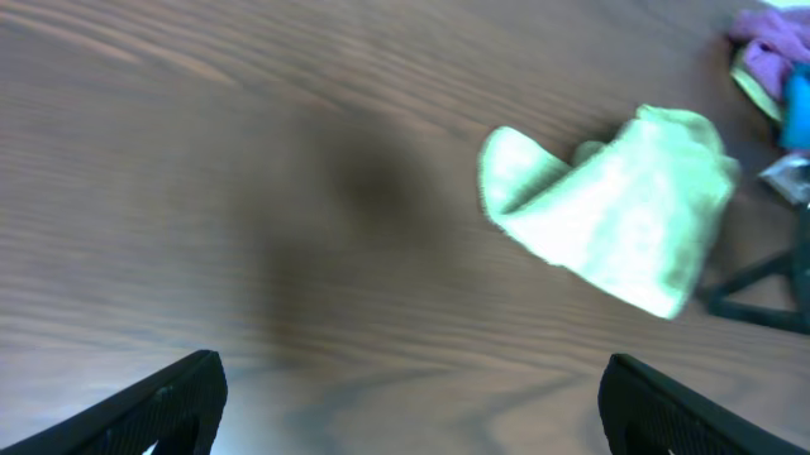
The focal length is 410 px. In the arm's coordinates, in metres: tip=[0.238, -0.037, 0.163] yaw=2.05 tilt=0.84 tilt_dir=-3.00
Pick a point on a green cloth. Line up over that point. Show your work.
Green cloth: at (614, 216)
Spot straight below the gripper: (306, 367)
Gap right in the image ≈ 0.240 m
Gap up in the image ≈ 0.122 m
Image right, in the arm's axes = (cos(yaw), sin(yaw)) = (cos(2.05), sin(2.05)) = (-0.461, 0.887)
Image up, in the arm's axes = (-sin(yaw), cos(yaw)) = (-0.887, -0.461)
Move = gap right * image right + gap up * image up = 0.240 * (-0.461, 0.887) + 0.122 * (-0.887, -0.461) = (-0.219, 0.157) m
Target = tip + move = (0.238, -0.037) + (-0.219, 0.157) = (0.019, 0.120) m
Length of the move = sqrt((-0.219)^2 + 0.157^2) = 0.269 m
Lined up before the move (within 0.02 m)? 0.269 >= 0.02, so no
